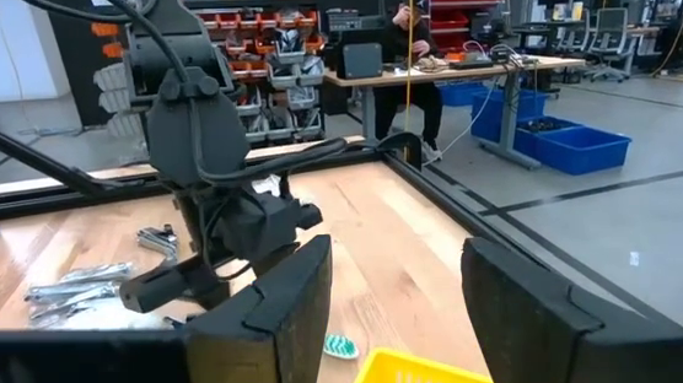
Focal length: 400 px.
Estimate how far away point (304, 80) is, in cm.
226.8
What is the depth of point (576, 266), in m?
1.847
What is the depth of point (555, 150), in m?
2.944
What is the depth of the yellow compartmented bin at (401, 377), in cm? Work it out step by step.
True span ≈ 7.8 cm
Edge pixels: (359, 375), (479, 375)
Span in pixels = 479 - 359 = 120 px
Distance from the camera = focal length · true span / span in pixels = 400 · 7.8 / 120 = 26.0 cm
